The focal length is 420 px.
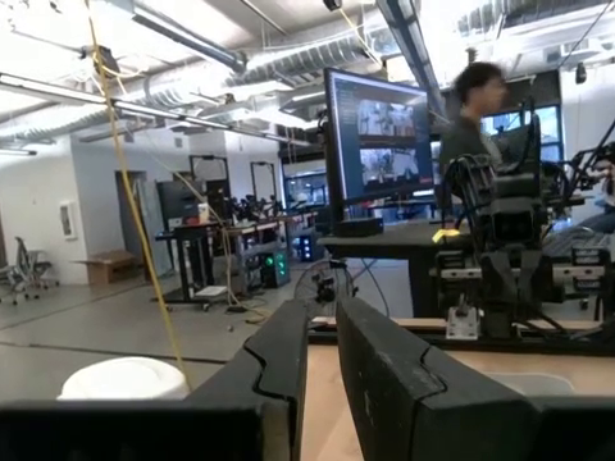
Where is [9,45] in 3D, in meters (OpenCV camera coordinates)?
(-2.797, -1.742, 3.691)

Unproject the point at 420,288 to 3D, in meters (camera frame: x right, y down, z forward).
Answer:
(0.313, 0.163, 1.179)

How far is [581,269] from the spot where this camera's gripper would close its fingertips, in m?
0.51

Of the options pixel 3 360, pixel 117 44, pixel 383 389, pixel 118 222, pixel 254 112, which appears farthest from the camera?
pixel 118 222

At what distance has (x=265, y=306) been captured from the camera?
4314 mm

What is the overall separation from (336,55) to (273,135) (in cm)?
152.8

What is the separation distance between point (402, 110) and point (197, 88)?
3.90 metres

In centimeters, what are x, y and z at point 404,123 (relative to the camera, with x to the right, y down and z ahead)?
(36.9, -41.2, 163.3)

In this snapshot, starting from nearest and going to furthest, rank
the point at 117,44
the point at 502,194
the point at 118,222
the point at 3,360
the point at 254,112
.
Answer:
the point at 502,194, the point at 3,360, the point at 117,44, the point at 254,112, the point at 118,222

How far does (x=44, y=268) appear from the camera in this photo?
6009mm

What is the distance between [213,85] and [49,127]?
8.355 ft

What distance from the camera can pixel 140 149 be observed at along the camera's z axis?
582.3 centimetres

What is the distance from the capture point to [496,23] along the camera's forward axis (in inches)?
161.94

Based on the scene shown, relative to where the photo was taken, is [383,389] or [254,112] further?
[254,112]

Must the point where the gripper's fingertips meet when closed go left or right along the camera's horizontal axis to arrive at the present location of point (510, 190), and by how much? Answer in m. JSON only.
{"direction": "right", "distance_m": 0.263}

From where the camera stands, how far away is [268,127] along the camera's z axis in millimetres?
5817

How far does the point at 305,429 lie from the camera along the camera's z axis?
1.705ft

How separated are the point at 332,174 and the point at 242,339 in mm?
2424

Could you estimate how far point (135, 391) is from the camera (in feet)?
3.94

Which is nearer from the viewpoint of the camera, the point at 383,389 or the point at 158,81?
the point at 383,389

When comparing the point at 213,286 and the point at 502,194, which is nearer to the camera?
the point at 502,194

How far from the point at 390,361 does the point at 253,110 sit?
230.28 inches

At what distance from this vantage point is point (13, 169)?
5.95m

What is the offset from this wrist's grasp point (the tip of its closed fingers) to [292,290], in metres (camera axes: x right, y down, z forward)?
(-0.184, 0.683, 4.792)

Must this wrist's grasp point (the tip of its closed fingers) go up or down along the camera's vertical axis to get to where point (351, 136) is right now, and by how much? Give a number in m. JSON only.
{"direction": "up", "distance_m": 0.324}

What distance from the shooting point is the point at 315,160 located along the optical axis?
5.74 metres

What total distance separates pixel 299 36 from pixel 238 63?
693 millimetres
